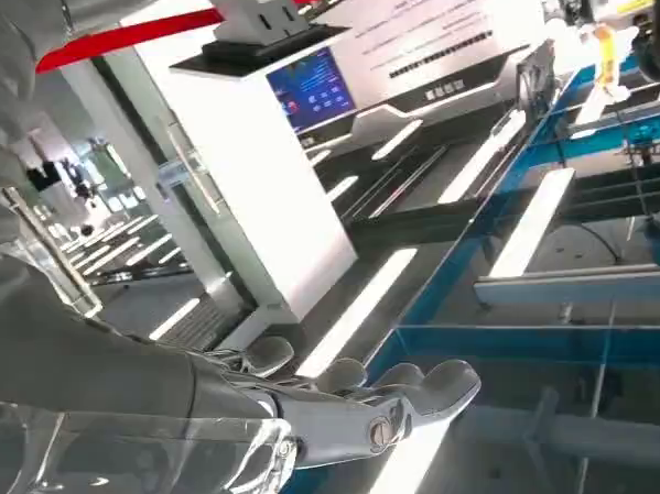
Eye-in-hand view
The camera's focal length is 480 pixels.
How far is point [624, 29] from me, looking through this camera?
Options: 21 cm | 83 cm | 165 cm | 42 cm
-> 165 cm
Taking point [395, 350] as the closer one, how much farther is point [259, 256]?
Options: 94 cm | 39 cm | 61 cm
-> 94 cm
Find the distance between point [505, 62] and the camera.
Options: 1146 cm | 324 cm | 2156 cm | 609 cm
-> 609 cm
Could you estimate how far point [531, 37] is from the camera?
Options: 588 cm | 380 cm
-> 588 cm
